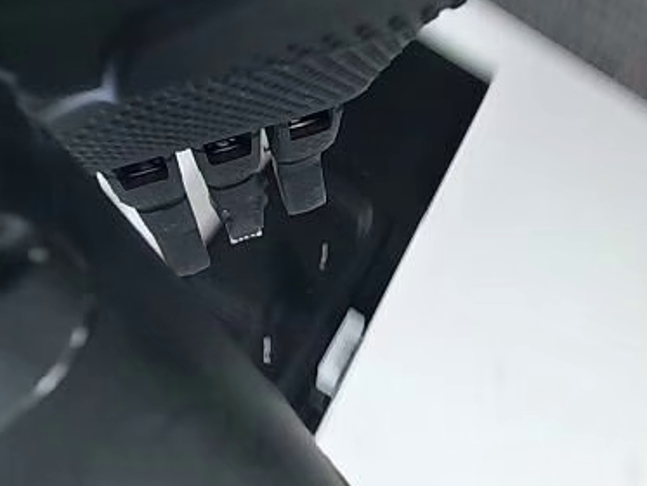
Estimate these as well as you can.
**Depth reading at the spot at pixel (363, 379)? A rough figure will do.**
349mm

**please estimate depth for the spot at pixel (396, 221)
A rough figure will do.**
396mm

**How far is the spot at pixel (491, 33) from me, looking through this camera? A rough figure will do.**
499mm

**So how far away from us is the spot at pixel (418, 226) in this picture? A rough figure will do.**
398mm

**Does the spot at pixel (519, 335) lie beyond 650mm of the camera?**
no

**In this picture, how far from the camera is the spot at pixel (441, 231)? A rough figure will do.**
401mm

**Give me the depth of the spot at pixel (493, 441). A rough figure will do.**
352mm

